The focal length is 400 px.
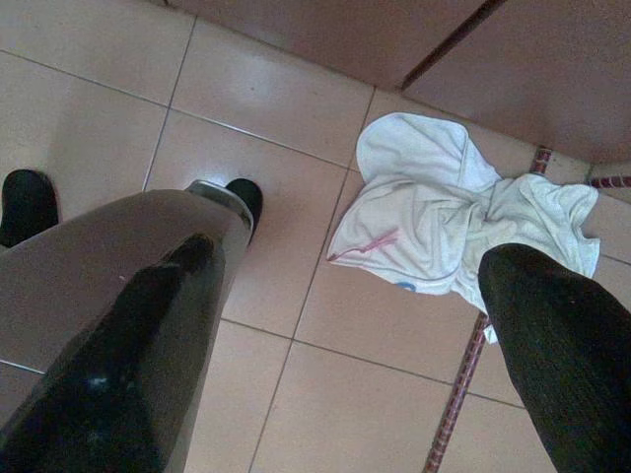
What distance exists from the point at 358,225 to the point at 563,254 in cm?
34.3

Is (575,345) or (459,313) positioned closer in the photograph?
(575,345)

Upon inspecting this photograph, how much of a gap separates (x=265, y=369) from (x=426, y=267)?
1.063 ft

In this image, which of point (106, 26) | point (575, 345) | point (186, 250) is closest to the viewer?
point (575, 345)

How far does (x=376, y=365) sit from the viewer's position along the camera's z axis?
0.69 m

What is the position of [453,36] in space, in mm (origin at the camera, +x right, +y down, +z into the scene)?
(148, -210, 423)

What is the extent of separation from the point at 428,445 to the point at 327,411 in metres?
0.20

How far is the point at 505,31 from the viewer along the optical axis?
36.3cm

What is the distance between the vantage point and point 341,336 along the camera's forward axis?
683 millimetres

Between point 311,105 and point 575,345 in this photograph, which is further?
point 311,105

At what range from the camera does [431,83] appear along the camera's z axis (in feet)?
1.74

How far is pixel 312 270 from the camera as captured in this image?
663 mm

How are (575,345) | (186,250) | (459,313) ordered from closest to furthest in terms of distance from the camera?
(575,345) → (186,250) → (459,313)

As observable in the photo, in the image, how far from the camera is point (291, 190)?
0.65 meters

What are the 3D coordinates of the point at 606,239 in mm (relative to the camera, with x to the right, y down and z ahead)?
(510, 15, 688)

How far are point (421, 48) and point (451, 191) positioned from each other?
260 mm

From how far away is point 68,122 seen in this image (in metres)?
0.60

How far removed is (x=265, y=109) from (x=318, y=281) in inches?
11.54

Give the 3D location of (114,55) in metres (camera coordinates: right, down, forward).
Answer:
(-0.298, -0.261, 0.582)

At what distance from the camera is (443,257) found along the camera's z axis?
639 millimetres

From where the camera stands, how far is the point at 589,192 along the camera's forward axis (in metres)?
0.64

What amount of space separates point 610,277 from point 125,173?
84.3 centimetres

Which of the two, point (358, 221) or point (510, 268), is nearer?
point (510, 268)
